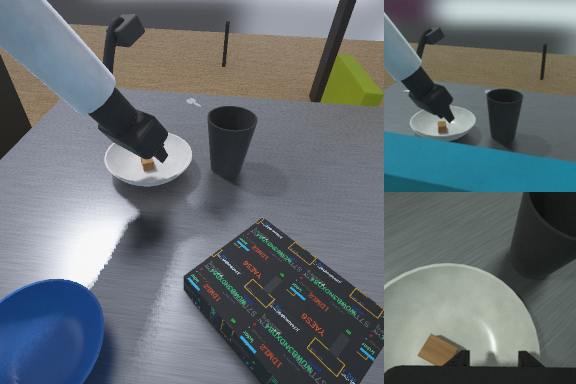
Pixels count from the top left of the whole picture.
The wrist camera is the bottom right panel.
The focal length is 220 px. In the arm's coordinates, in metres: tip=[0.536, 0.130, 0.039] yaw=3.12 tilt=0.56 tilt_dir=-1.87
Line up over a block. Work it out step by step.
Block: at (437, 351)
Where the gripper would land: (484, 362)
Error right in the picture ≈ -0.045 m
Error up in the picture ≈ 0.008 m
Picture right, in the arm's axes = (cos(yaw), sin(yaw)) = (cos(3.12), sin(3.12)) = (-1.000, 0.022)
Picture up, in the arm's axes = (-sin(yaw), cos(yaw)) = (-0.022, -1.000)
Move = error right × picture right + error up × picture up = -0.045 × (-1.000, 0.022) + 0.008 × (-0.022, -1.000) = (0.045, -0.009) m
Target = tip + move = (0.536, 0.130) + (0.045, -0.009) = (0.581, 0.121) m
Distance to move = √(0.045² + (-0.009)²) = 0.046 m
Already lined up (within 0.02 m)? 0.046 ≥ 0.02, so no
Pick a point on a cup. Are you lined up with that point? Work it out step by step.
Cup: at (567, 210)
Where the gripper would land: (484, 362)
Error right in the picture ≈ 0.078 m
Error up in the picture ≈ 0.152 m
Picture right, in the arm's axes = (cos(yaw), sin(yaw)) = (cos(3.12), sin(3.12)) = (-1.000, 0.022)
Picture up, in the arm's axes = (-sin(yaw), cos(yaw)) = (-0.022, -1.000)
Move = error right × picture right + error up × picture up = 0.078 × (-1.000, 0.022) + 0.152 × (-0.022, -1.000) = (-0.081, -0.150) m
Target = tip + move = (0.536, 0.130) + (-0.081, -0.150) = (0.455, -0.020) m
Distance to move = √((-0.081)² + (-0.150)²) = 0.170 m
Lined up (within 0.02 m)? 0.170 ≥ 0.02, so no
